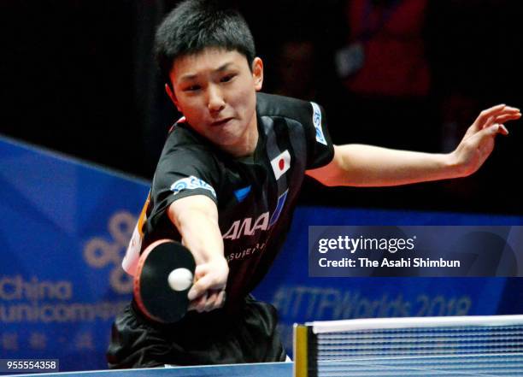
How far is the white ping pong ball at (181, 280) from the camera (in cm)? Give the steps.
Edge pixels: (167, 279), (193, 279)
Real size ≈ 6.0 cm
Size in pixels = 193 − 167 = 26 px
Focal length ≈ 1870 px
Depth = focal length × real size / size in pixels = 1870 × 6.0 / 26 = 431.5 cm
